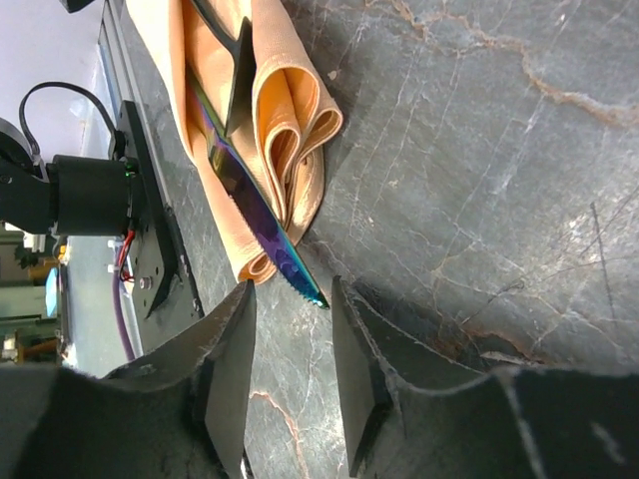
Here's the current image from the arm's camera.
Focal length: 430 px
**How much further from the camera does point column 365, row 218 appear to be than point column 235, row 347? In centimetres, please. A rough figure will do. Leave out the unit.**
4

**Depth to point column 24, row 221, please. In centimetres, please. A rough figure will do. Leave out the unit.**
28

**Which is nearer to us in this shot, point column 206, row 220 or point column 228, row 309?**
point column 228, row 309

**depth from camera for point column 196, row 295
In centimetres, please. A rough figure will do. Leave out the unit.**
27

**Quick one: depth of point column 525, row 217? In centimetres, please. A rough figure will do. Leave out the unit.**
10

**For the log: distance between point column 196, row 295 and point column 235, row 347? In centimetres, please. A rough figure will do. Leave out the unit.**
17

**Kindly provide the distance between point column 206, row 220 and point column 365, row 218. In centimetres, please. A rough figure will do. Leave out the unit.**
14

